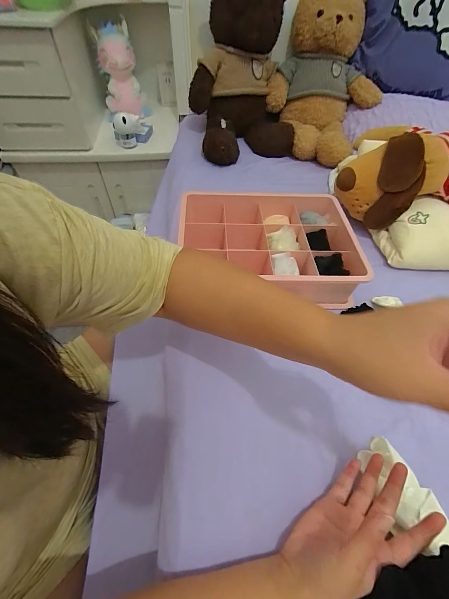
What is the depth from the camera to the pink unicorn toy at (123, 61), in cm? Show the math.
Edge pixels: (108, 21), (134, 115)
Real size parallel to the image plane ~ 29.5 cm
Size in the image = sqrt((134 - 108)**2 + (115 - 21)**2) = 98 px
Focal length ~ 280 px
Depth = focal length * real size / size in the image = 280 * 29.5 / 98 = 84.3 cm
